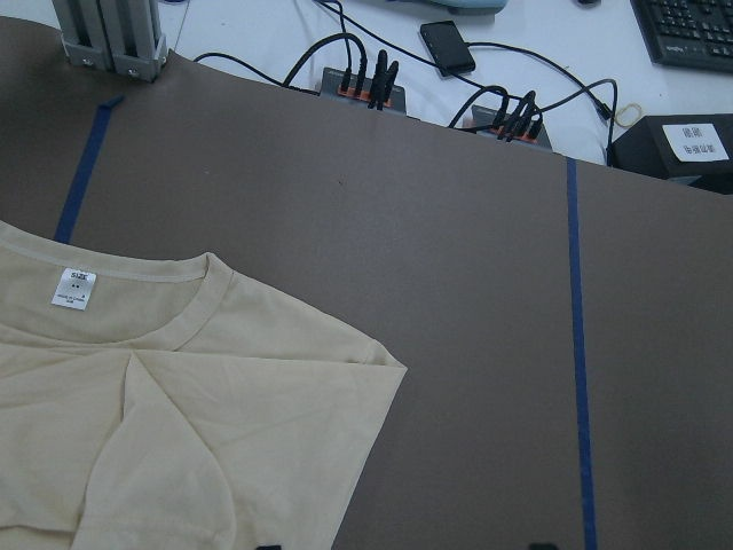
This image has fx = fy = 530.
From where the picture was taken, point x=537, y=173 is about 19.2 in away.
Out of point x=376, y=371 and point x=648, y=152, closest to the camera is point x=376, y=371.
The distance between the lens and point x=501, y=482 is 15.1 in.
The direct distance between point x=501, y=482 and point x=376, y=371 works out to 4.8 in.
